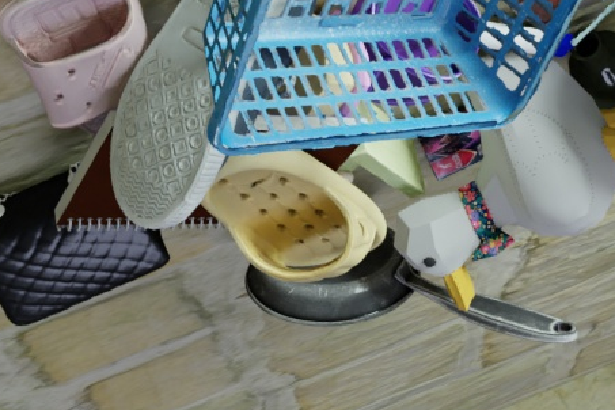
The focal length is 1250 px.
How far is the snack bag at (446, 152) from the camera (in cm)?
133.8
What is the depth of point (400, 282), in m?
1.269
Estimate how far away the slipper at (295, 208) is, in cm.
100.3
